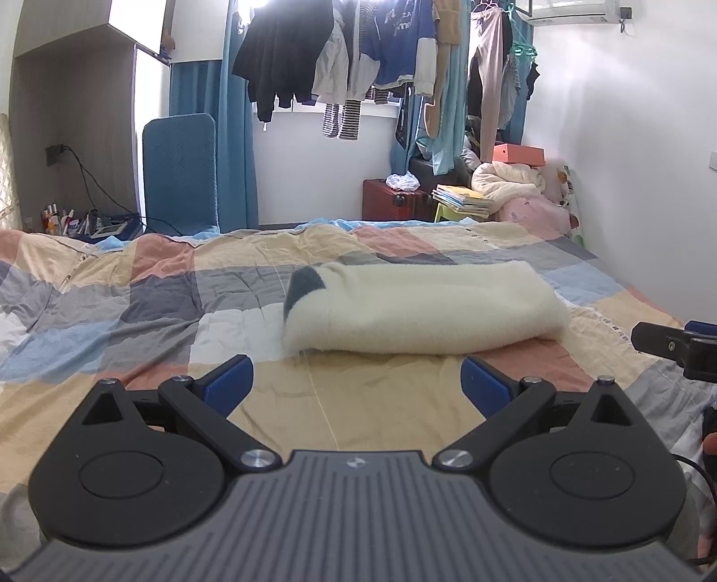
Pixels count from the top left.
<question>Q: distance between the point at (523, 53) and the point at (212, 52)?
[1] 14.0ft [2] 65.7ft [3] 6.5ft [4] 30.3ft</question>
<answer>3</answer>
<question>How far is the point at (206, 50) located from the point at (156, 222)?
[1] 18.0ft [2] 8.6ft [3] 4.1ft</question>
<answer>3</answer>
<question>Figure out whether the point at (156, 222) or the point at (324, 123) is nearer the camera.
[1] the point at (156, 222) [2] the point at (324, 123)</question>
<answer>1</answer>
